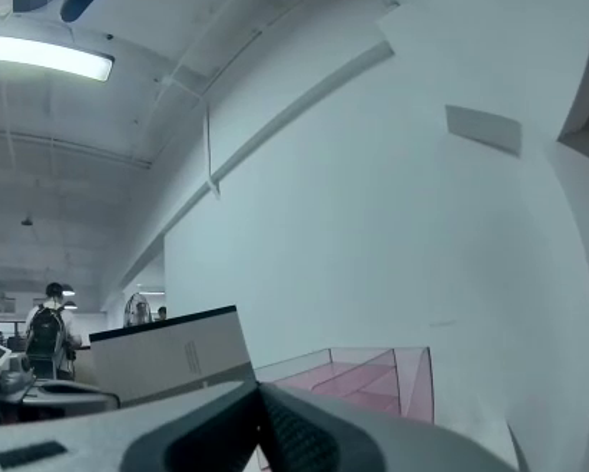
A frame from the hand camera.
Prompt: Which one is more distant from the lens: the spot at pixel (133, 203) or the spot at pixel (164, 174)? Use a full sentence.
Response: In terms of distance to the camera, between the spot at pixel (133, 203) and the spot at pixel (164, 174) the larger belongs to the spot at pixel (133, 203).

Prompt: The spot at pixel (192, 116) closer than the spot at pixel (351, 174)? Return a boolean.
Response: false

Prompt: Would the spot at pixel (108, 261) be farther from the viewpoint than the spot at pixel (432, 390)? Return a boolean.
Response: true

